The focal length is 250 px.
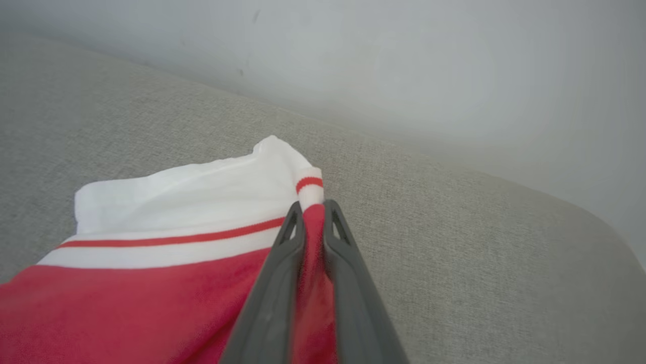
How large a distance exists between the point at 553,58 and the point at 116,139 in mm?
435

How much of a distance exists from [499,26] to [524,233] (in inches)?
8.67

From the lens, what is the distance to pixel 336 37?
298 millimetres

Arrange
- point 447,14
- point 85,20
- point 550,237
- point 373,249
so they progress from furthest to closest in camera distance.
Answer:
point 85,20
point 447,14
point 550,237
point 373,249

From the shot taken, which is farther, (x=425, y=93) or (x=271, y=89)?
(x=271, y=89)

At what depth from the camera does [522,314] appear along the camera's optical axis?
15.7 centimetres

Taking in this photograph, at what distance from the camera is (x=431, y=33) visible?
0.889ft

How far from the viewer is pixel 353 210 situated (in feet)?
0.585

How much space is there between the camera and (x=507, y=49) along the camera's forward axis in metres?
0.265

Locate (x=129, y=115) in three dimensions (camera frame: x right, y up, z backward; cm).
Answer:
(-16.2, 7.2, -19.8)

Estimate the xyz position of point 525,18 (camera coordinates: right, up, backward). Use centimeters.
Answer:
(20.6, 18.8, -23.9)

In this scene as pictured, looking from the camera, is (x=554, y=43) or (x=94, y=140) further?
(x=554, y=43)

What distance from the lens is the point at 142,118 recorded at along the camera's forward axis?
198 millimetres

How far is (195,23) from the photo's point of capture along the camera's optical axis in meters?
0.320

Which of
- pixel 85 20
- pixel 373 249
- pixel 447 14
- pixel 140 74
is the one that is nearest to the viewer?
pixel 373 249

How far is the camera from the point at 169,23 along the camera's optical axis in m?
0.328

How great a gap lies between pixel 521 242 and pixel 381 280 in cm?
12.5

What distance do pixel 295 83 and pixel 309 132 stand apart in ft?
0.600

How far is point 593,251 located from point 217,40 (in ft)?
1.582

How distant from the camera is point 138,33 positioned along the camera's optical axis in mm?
348

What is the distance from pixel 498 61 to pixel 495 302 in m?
0.272

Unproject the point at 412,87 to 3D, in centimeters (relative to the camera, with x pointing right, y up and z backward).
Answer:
(11.7, 15.3, -32.6)

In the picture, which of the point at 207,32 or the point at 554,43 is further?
the point at 207,32
